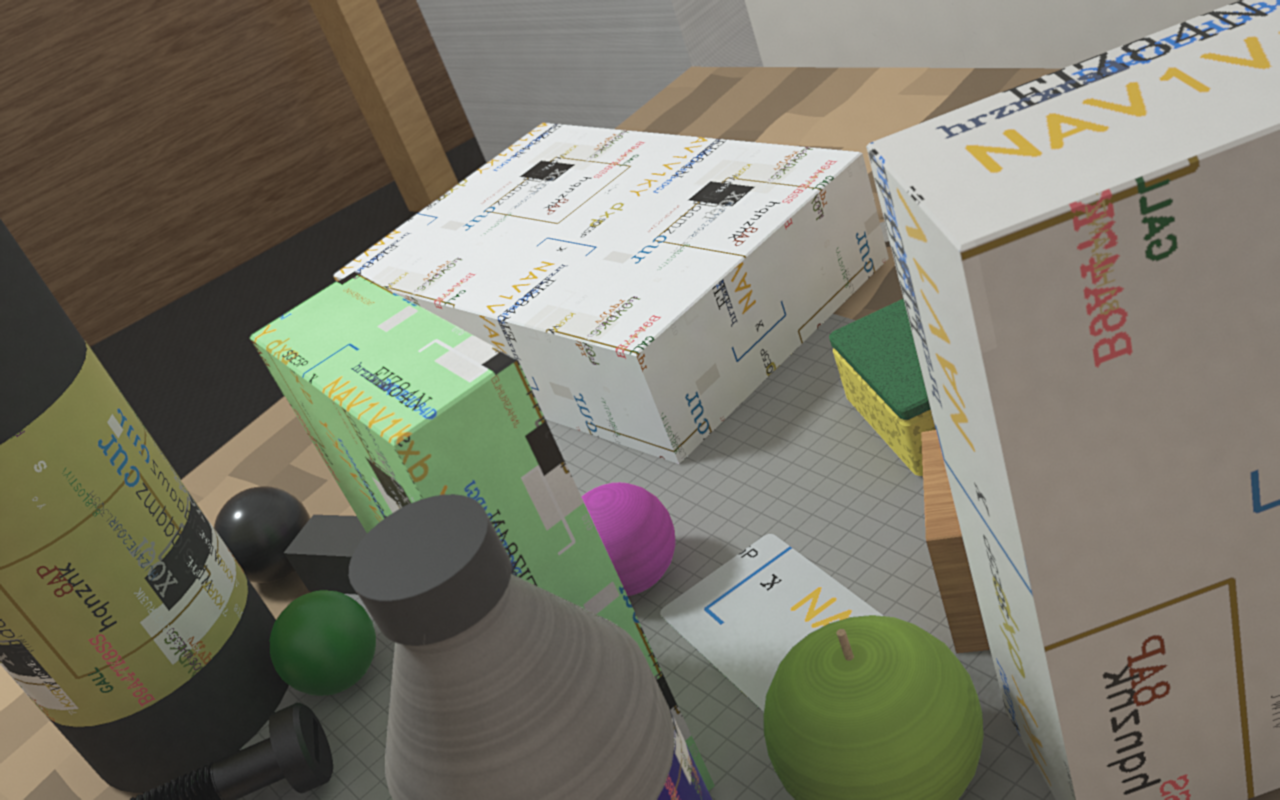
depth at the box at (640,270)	568 mm
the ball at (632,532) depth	467 mm
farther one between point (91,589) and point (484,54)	point (484,54)
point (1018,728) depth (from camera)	385 mm
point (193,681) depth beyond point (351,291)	99 mm
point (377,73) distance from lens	2636 mm
